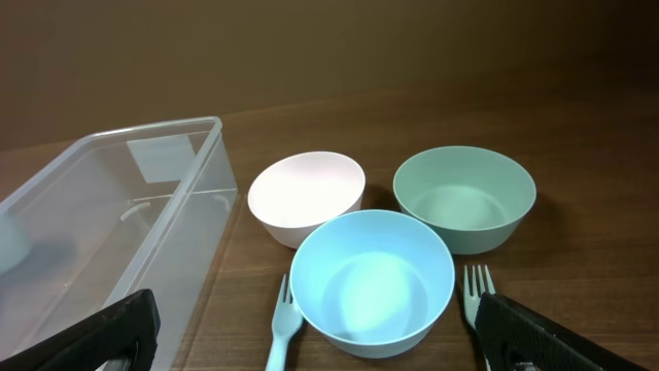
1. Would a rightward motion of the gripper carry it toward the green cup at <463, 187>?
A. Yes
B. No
A
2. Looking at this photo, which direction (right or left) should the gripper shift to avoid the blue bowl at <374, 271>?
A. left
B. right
A
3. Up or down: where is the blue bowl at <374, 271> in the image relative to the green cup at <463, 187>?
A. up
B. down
B
